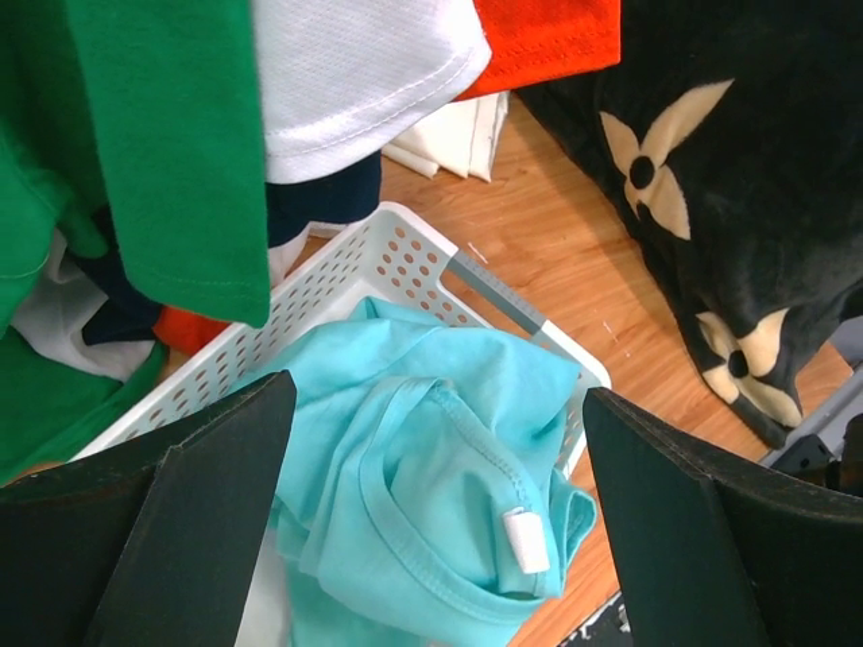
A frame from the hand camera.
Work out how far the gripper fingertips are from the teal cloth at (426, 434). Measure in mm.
About 152 mm from the teal cloth at (426, 434).

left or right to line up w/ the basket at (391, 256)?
Left, that's it.

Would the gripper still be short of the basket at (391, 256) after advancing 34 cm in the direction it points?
nope

